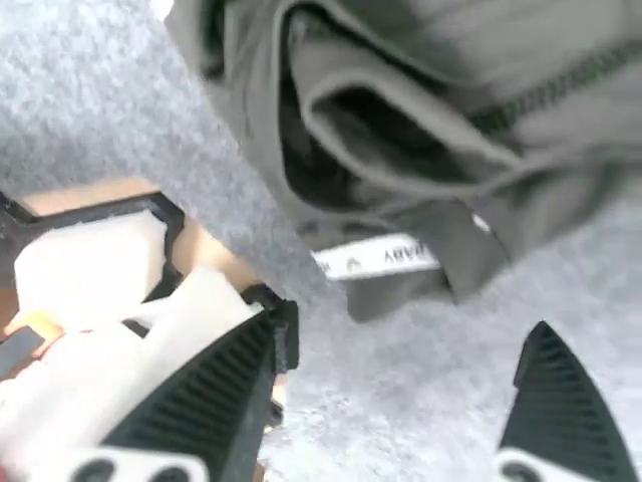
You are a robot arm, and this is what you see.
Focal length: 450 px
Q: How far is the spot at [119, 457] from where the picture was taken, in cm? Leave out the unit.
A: 7.2
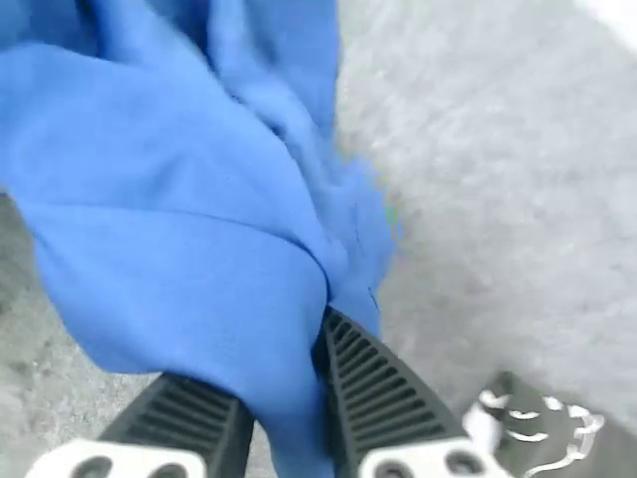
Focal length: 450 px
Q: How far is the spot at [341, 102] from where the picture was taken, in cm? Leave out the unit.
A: 28.0
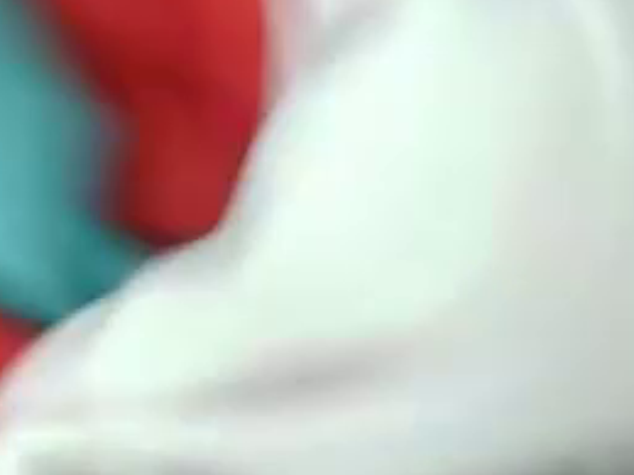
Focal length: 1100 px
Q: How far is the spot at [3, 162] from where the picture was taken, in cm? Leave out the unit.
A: 12.7
